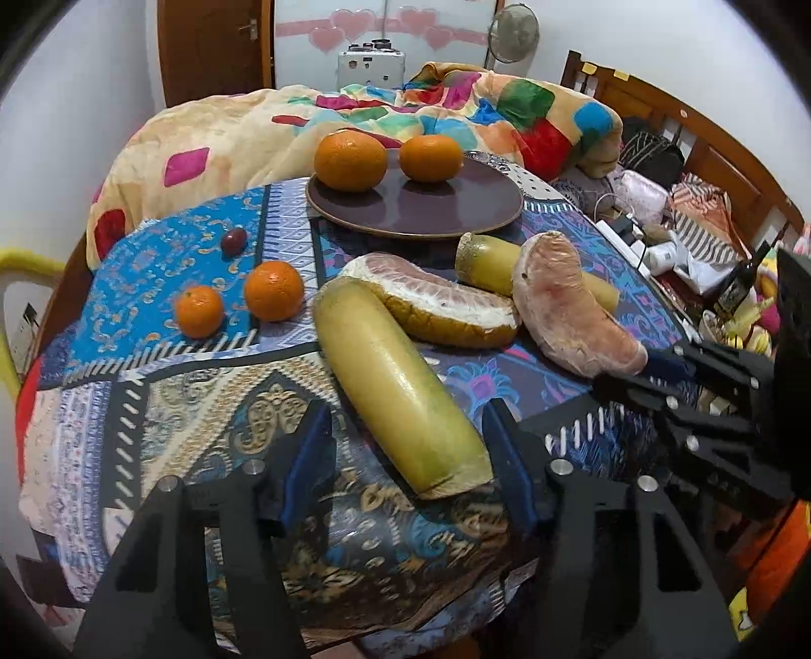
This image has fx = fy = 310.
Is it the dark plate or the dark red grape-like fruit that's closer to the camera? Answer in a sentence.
It looks like the dark red grape-like fruit is nearer.
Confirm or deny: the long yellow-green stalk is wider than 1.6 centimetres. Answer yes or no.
yes
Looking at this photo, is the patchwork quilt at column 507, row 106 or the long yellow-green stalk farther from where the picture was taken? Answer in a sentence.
The patchwork quilt sits farther back.
